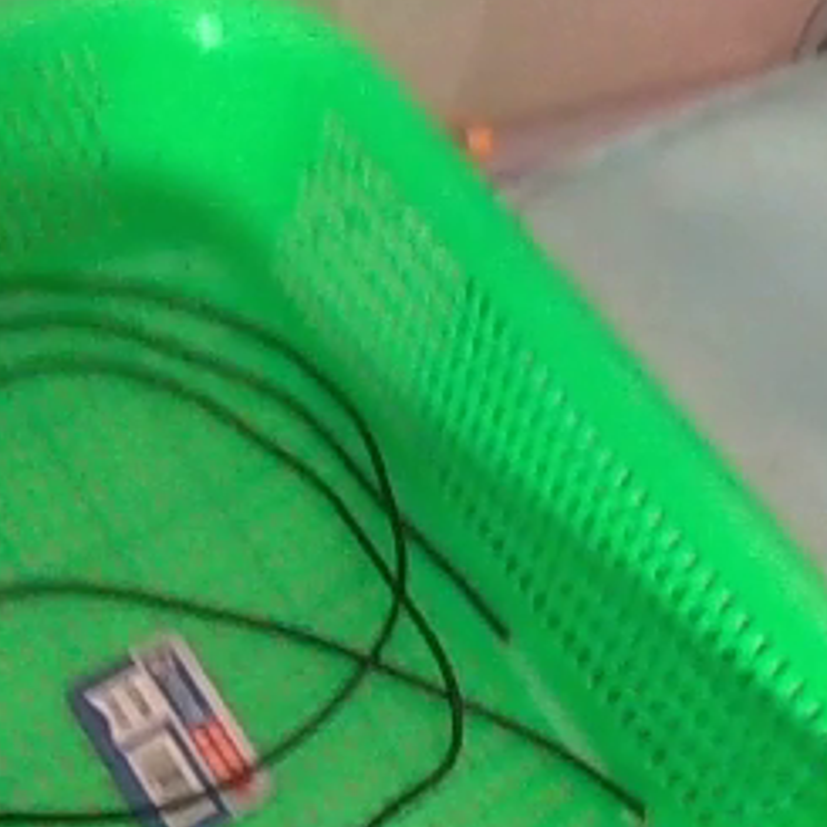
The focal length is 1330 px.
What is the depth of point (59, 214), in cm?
42.4
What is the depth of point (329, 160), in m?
0.414
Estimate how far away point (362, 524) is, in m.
0.418
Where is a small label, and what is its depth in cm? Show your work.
Location: (167, 720)
Edge pixels: (120, 666), (220, 822)
Size in the image = √((220 - 120)² + (822 - 666)²) = 185 px
True size ≈ 5.2 cm
Distance from the camera = focal length · true size / size in the image = 1330 · 5.2 / 185 = 37.4 cm
